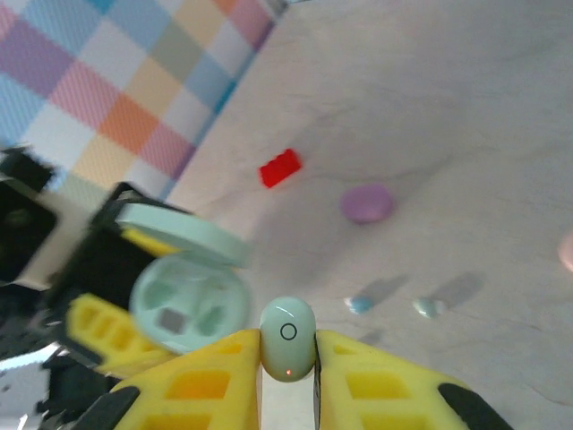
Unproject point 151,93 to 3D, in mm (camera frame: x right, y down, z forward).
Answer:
(-257, -242, 690)

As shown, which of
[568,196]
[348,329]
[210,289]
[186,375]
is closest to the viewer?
[186,375]

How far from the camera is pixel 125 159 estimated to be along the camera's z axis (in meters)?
0.694

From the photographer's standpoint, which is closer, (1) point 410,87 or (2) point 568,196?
(2) point 568,196

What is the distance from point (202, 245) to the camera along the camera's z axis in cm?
13.0

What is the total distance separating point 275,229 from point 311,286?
0.358ft

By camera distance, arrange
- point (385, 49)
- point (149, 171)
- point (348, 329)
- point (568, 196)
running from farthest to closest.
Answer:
point (149, 171), point (385, 49), point (348, 329), point (568, 196)

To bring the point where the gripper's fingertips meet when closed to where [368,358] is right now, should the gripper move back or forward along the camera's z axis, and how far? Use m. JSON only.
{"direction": "back", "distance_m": 0.020}

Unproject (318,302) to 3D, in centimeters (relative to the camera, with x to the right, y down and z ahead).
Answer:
(4.2, 10.1, 41.5)

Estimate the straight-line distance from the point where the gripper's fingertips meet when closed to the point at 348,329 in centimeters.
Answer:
30.8

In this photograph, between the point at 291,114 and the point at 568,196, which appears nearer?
the point at 568,196

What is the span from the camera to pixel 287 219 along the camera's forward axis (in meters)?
0.498

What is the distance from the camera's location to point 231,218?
57.2 centimetres

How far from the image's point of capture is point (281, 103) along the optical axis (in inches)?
24.55

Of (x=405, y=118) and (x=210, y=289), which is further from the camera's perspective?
(x=405, y=118)

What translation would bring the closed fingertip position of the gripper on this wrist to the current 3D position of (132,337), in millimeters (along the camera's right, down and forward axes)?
(-70, 20, 67)

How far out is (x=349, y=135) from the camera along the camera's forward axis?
1.630 ft

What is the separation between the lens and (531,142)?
35.0 cm

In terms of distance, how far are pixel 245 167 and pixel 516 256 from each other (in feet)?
1.367

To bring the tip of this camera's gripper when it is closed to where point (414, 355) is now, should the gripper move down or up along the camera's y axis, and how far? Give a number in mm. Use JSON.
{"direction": "down", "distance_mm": 97}

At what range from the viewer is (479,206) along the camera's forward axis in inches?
13.94

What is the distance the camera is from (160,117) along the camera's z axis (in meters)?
0.716

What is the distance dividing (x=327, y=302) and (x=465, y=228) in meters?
0.168

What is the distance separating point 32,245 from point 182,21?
659 mm

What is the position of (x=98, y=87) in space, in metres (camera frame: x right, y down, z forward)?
(-0.330, -0.231, 0.625)

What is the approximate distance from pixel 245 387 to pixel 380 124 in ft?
1.509

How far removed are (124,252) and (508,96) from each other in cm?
41.6
